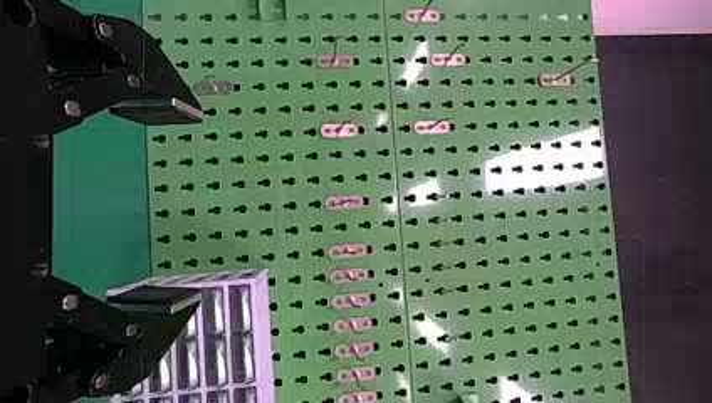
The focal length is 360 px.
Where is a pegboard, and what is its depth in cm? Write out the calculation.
Pixel: (481, 225)
Endpoints: (151, 201), (610, 201)
Size in pixels = 610 - 151 = 459 px
Real size ≈ 98.7 cm
Depth = focal length * real size / size in pixels = 360 * 98.7 / 459 = 77.4 cm
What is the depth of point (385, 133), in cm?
76.5
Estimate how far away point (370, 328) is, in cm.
73.9
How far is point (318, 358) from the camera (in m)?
0.725
